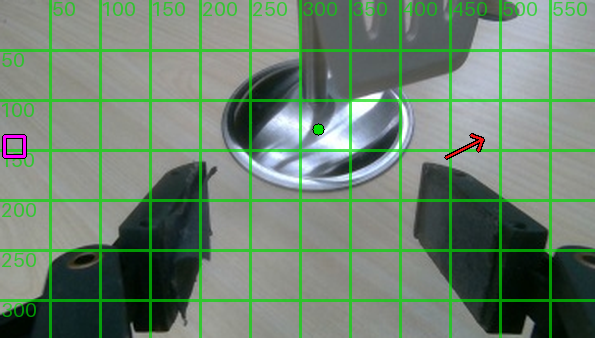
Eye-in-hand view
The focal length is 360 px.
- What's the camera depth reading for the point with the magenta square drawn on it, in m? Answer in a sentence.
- It's 0.279m away.
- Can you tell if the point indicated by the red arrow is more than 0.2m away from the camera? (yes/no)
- Yes.
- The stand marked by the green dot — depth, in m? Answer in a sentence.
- The stand marked by the green dot sits about 0.270m away.
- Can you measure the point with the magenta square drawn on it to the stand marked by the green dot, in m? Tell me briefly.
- Roughly 0.248m in a straight line.
